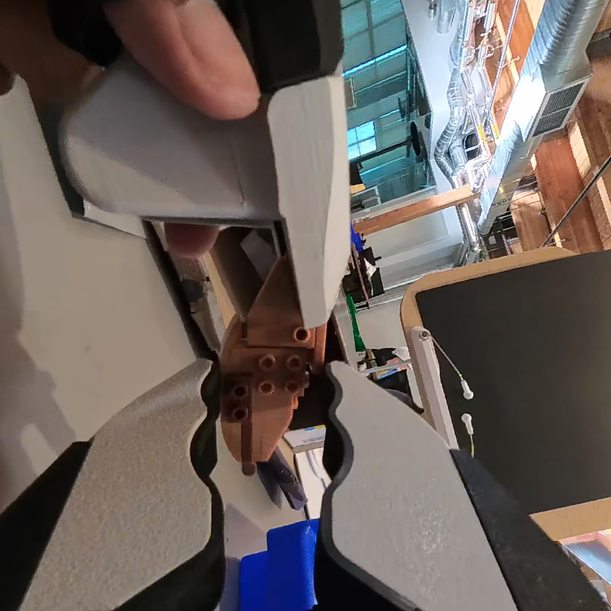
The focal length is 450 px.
The depth of pixel column 391, row 550 is 6.7 cm.
The distance from pixel column 420, row 360 to pixel column 52, row 214 is 43.8 cm.
The distance from the camera to pixel column 441, row 284 comes out to 58.4 cm.
The additional distance from the camera to pixel column 240, row 389, beyond pixel column 254, row 138, is 2.6 cm.
